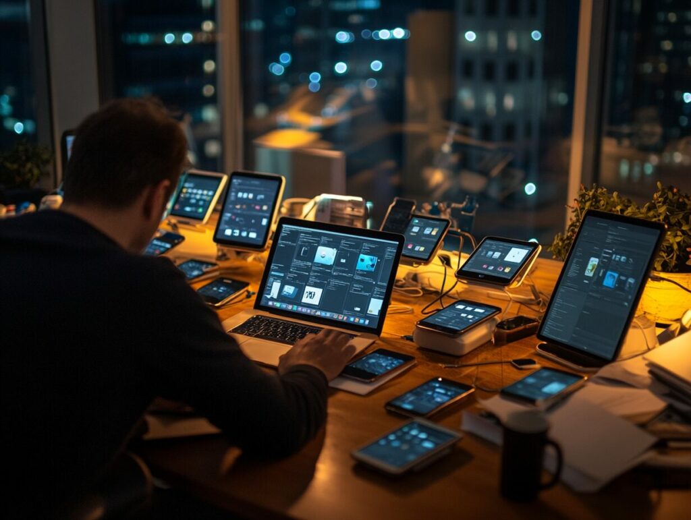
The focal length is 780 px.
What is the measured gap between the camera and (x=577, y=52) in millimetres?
3385

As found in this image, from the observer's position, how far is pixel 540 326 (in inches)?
86.3

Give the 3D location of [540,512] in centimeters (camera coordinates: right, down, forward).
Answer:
(35, 46, 141)

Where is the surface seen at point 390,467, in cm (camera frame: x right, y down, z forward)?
(9, 40, 151)

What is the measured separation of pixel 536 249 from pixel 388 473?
3.70 feet

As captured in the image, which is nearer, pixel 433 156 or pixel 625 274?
pixel 625 274

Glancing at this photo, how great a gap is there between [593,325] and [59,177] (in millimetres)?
3322

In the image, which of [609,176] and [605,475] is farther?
[609,176]

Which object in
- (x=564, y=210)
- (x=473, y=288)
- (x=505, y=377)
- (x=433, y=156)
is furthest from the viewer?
(x=433, y=156)

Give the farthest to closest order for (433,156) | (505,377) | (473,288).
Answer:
(433,156)
(473,288)
(505,377)

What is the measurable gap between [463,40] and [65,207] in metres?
4.21

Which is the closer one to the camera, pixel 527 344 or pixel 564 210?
pixel 527 344

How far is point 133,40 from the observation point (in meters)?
5.21

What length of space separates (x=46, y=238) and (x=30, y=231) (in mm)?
44

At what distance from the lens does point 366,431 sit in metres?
1.72

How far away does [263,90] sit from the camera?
5.07 metres

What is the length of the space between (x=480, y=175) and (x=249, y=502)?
14.0ft

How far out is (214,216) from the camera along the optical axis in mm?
3965

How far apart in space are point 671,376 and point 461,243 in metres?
1.17

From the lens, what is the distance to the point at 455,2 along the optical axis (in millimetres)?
5148

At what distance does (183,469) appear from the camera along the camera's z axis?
61.7 inches

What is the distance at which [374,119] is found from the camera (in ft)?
19.5

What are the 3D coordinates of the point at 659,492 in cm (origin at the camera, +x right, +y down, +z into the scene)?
(60, 44, 148)
